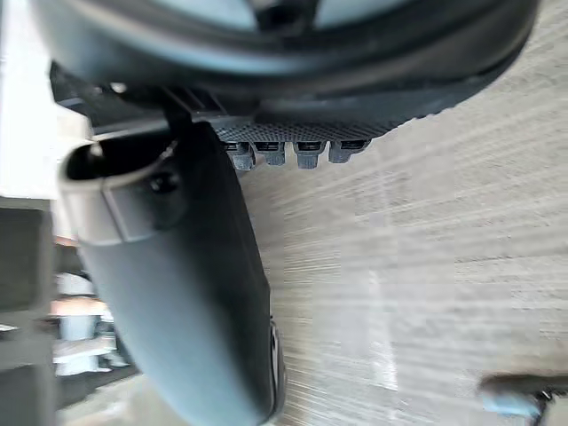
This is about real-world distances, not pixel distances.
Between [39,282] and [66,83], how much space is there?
0.745 meters

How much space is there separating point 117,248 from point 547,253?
62.5cm

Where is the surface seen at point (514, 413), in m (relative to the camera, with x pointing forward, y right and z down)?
(0.485, 0.420, 0.362)

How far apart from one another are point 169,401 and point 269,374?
0.023m

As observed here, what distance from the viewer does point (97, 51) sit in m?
0.042

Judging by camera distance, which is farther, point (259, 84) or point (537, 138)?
point (537, 138)

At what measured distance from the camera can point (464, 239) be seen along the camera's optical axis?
0.541m

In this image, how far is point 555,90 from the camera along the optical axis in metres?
0.439

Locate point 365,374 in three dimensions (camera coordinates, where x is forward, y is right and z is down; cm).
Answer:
(70.6, 20.4, 41.1)

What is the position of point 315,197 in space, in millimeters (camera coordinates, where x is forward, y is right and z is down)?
(822, 86, -60)

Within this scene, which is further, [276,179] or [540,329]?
[276,179]

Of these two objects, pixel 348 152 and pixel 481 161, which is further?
pixel 481 161

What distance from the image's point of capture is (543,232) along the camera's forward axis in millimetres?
455

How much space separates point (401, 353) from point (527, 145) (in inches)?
19.84

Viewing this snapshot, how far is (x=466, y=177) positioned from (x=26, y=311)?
0.942 meters

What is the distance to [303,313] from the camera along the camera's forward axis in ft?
2.824

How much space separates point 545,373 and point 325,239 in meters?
0.522

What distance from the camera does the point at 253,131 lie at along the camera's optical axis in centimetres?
7.4

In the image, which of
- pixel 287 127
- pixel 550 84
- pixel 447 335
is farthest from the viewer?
pixel 447 335

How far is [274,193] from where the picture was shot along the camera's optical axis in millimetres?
956

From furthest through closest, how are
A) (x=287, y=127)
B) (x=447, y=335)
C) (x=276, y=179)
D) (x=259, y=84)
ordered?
(x=276, y=179), (x=447, y=335), (x=287, y=127), (x=259, y=84)

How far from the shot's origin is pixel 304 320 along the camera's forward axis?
0.858 metres

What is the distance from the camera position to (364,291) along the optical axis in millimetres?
706
